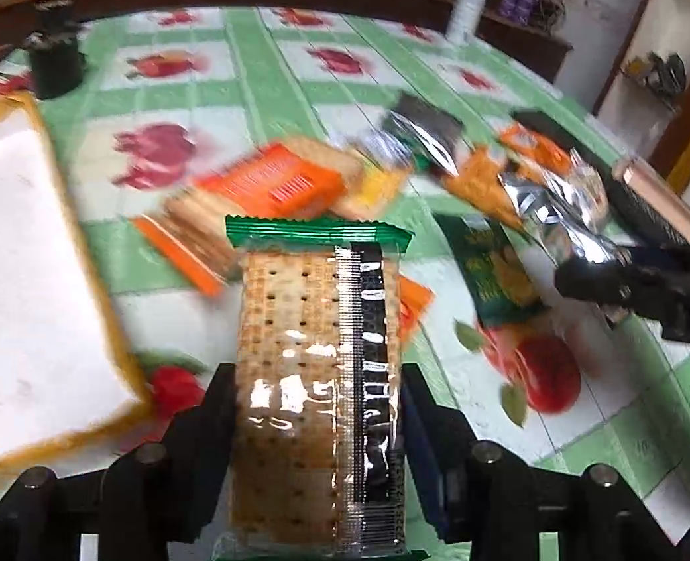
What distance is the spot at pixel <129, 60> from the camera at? 36.7 cm.
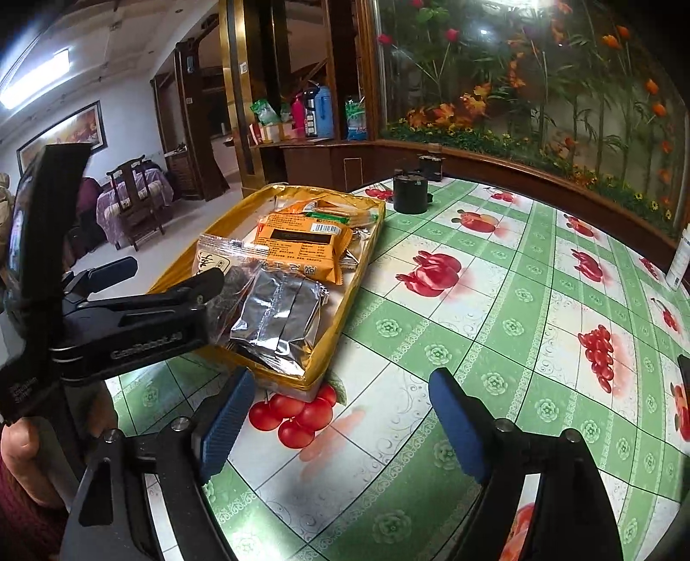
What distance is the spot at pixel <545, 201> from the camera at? 88.6 cm.
